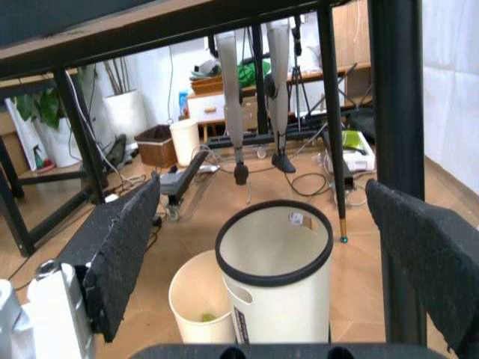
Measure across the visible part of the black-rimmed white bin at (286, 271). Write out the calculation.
Actual size ≈ 18.1 cm
Endpoints: (222, 271), (329, 271)
Apparent size = 329 − 222 = 107 px
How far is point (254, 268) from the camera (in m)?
0.582
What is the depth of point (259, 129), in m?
1.944
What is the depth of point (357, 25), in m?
1.908
